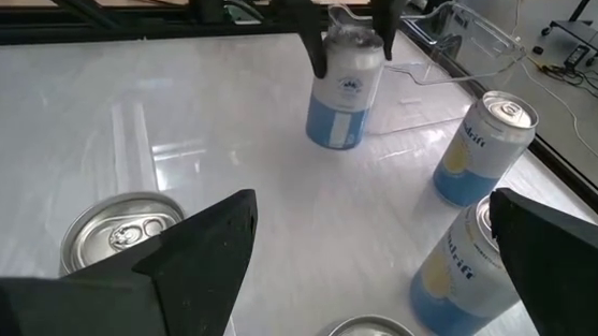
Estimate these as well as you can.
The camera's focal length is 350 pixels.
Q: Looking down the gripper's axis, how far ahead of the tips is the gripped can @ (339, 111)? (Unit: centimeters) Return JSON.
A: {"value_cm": 25}
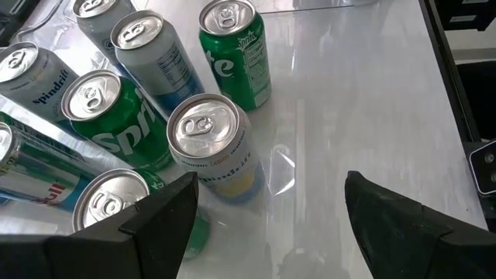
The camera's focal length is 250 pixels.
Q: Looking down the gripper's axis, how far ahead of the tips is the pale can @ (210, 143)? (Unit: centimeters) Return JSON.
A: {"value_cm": 7}
